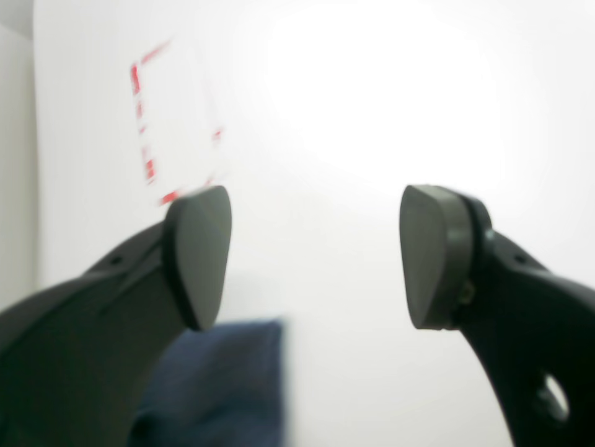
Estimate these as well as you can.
I want to know how far the dark navy T-shirt seen at (219, 379) is from the camera. (Unit: inches) Roughly is fine. 10
Judging from the image, how far is the surface at (557, 75) from the dark navy T-shirt seen at (219, 379), in inches? Roughly is fine. 12
Can you tell if the surface at (392, 277) is more than 4 inches away from the camera? Yes
Between the surface at (183, 97) and the surface at (264, 229), what's the distance, in inches? Roughly is fine. 6
Please report the distance between the lens and the surface at (557, 75). (Unit: inches) Roughly is fine. 7
Any idea how far the surface at (392, 277) is from the surface at (280, 190), in inches? Roughly is fine. 4
Report the depth value at the surface at (459, 61). (Unit: inches) Roughly is fine. 8
i need the depth for the surface at (183, 97)
(Unit: inches) Roughly is fine. 13
